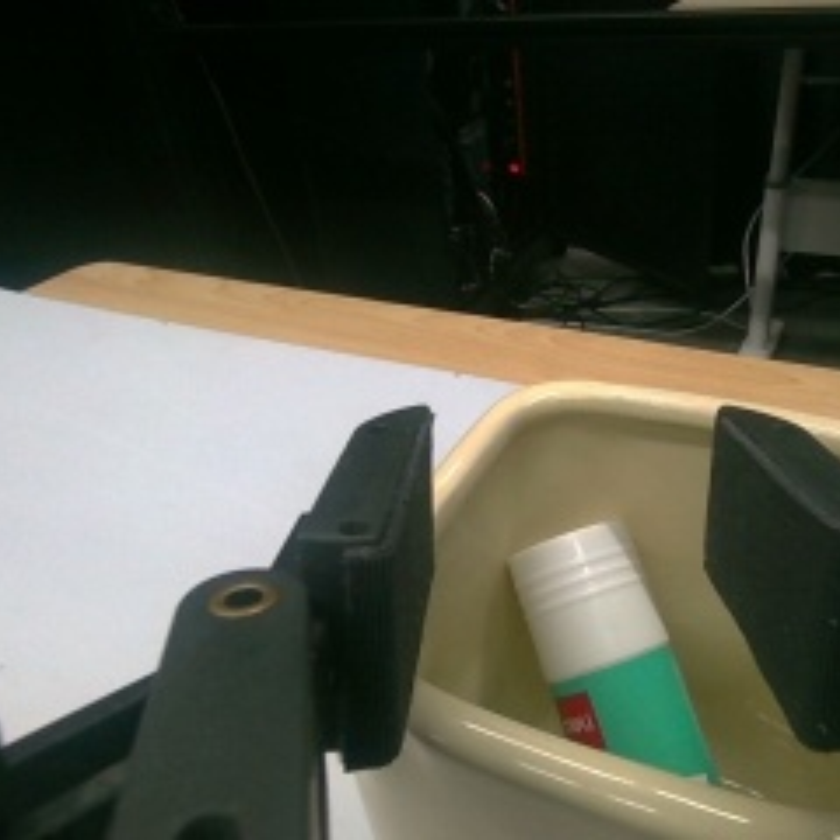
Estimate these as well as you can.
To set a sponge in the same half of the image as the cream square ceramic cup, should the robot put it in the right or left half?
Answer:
right
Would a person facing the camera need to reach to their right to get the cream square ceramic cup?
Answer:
no
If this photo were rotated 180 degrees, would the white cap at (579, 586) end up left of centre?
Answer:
yes
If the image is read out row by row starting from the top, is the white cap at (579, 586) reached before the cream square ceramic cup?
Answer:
no
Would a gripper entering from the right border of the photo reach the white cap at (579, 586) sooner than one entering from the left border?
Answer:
yes
